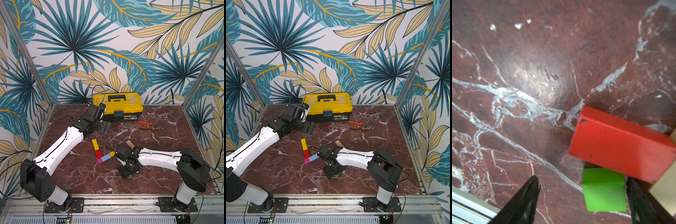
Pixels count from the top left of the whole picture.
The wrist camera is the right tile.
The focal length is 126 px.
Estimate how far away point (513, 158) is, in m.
0.109
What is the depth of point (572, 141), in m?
0.078
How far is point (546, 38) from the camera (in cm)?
7.0
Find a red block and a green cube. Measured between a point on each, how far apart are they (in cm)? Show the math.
Red block: at (620, 143), depth ≈ 7.5 cm
Green cube: at (603, 190), depth ≈ 9.2 cm
Gap across the image ≈ 3.7 cm
Depth gap = 9.2 - 7.5 = 1.7 cm
Total distance = √(gap across the image² + depth gap²) = √(3.7² + 1.7²) = 4.1 cm
